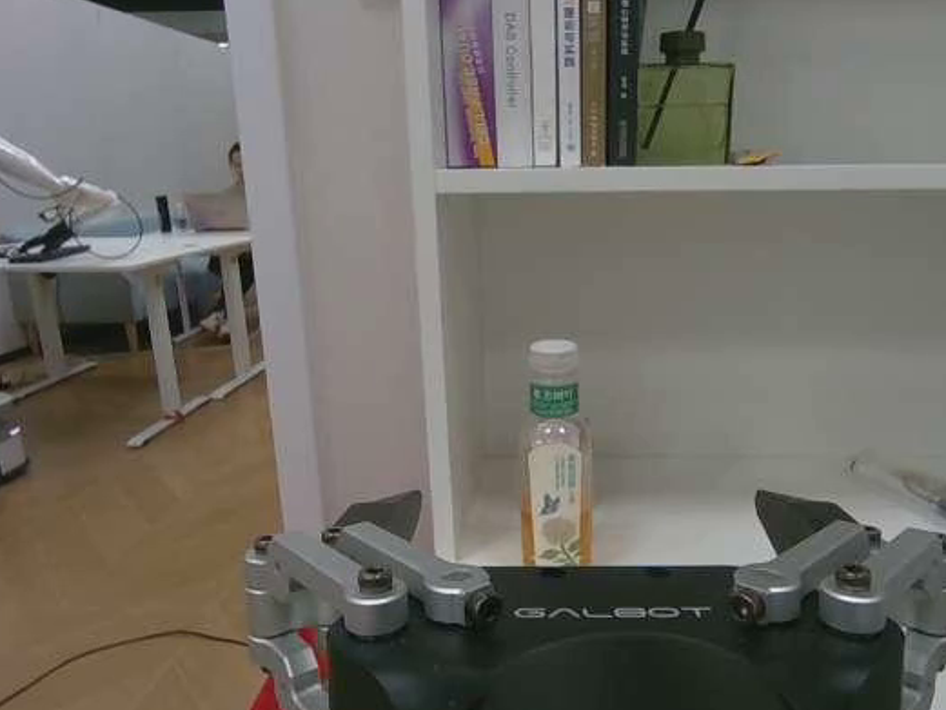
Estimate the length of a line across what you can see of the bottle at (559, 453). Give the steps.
Real span: about 5.7 cm
Edges: (522, 453), (591, 453)
Span in the image = 591 - 522 = 69 px
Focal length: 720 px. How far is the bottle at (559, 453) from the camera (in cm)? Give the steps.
Depth = focal length * real span / span in the image = 720 * 5.7 / 69 = 59.5 cm
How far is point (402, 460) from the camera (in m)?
0.89
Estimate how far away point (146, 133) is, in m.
4.75
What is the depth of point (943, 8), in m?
0.74
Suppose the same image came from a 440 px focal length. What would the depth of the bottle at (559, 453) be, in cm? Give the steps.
Depth = focal length * real span / span in the image = 440 * 5.7 / 69 = 36.3 cm
